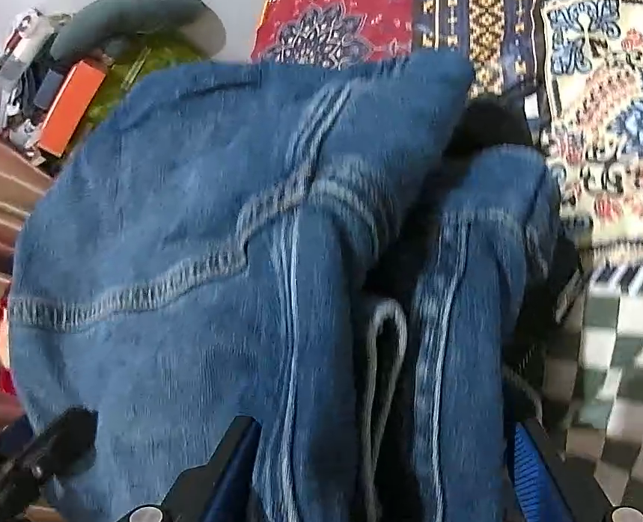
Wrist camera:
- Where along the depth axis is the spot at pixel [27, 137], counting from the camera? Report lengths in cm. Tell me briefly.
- It's 133.8 cm away.
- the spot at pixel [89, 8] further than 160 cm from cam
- Nope.
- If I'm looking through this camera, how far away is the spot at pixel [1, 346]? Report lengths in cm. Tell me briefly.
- That's 85.7 cm.
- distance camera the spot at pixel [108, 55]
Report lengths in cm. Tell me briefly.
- It's 117.9 cm away.
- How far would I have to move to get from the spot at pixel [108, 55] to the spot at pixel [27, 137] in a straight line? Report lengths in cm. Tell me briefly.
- I get 45.4 cm.
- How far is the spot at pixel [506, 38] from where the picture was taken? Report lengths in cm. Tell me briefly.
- The spot at pixel [506, 38] sits about 21.8 cm away.
